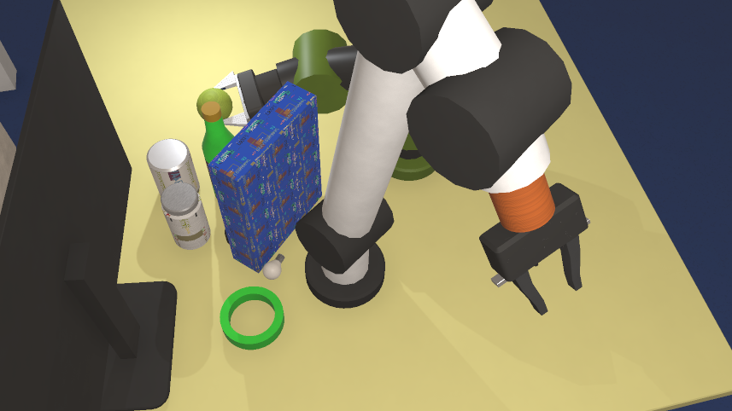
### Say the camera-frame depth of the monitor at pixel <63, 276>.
Its depth is about 903 millimetres.

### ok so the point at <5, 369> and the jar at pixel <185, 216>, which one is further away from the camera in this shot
The jar at pixel <185, 216> is more distant.

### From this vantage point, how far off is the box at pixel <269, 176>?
Somewhere near 1077 millimetres.

